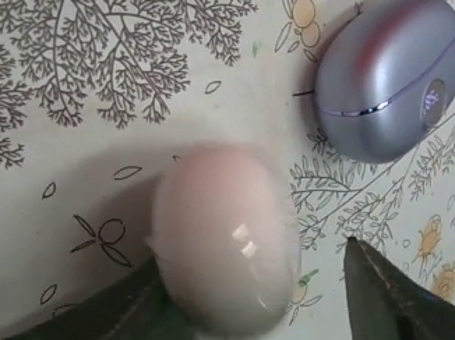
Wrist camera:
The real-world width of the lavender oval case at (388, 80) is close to six centimetres.
